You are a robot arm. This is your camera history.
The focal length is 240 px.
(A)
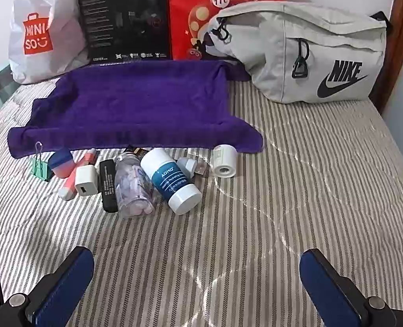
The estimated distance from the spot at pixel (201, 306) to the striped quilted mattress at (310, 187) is 0.20 metres.
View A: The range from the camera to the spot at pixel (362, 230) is 0.25 metres.
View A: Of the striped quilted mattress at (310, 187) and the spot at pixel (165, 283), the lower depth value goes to the spot at pixel (165, 283).
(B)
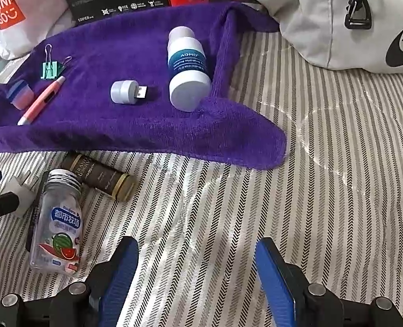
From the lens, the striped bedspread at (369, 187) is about 0.15 metres away.
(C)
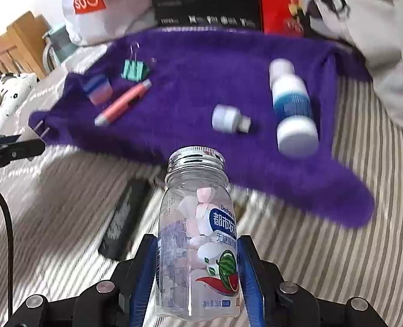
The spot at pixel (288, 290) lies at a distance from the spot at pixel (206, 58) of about 0.31 metres.
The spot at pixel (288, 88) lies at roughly 0.21 metres from the camera.
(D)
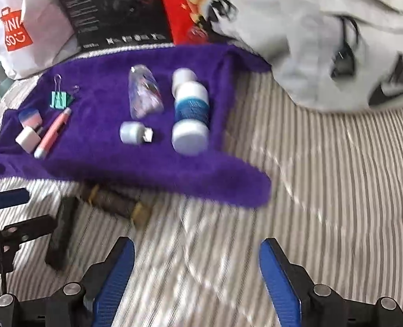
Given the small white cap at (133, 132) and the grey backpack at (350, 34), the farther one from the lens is the small white cap.
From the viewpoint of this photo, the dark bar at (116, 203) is 0.22 metres away.
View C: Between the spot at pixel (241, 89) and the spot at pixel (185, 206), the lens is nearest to the spot at pixel (185, 206).
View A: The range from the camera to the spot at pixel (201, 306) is 0.20 metres.
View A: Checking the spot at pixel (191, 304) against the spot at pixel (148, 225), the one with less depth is the spot at pixel (191, 304).
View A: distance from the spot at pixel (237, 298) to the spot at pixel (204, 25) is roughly 0.47 metres
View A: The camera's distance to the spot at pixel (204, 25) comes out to 0.43 metres.
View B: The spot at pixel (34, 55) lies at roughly 0.31 metres from the camera.
